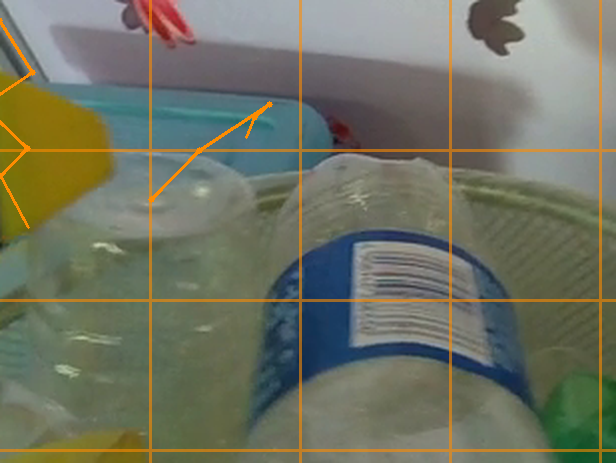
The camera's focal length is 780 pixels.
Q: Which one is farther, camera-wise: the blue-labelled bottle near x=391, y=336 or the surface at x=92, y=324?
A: The surface at x=92, y=324
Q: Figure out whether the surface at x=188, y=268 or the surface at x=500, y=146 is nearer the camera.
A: The surface at x=188, y=268
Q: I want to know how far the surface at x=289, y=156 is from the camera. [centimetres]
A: 41.7 cm
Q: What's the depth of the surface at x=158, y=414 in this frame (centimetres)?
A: 19.5 cm
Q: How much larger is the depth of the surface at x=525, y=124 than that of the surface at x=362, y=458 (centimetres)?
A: 31.0 cm
